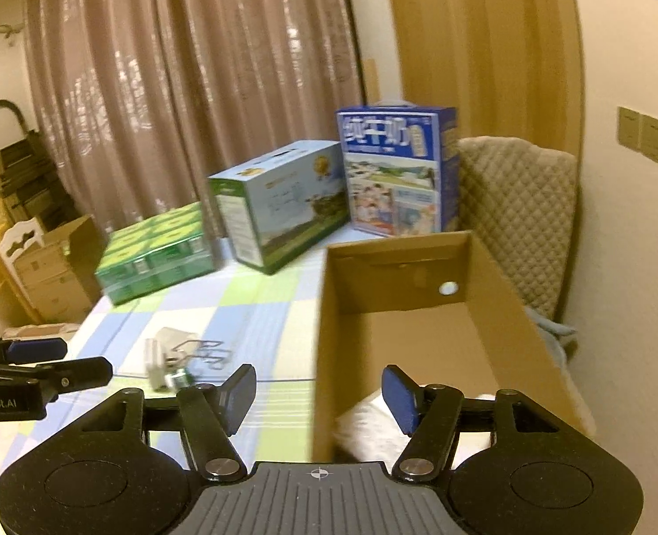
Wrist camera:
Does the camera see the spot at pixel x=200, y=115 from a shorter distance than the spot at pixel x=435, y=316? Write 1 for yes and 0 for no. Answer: 0
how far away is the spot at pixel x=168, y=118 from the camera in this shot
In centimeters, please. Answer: 138.2 centimeters
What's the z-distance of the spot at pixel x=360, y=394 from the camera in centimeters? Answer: 39.1 centimeters
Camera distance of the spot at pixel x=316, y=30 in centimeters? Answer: 121.0 centimeters
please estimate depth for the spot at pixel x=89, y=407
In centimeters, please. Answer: 40.6 centimeters
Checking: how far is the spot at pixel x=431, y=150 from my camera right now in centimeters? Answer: 54.3 centimeters
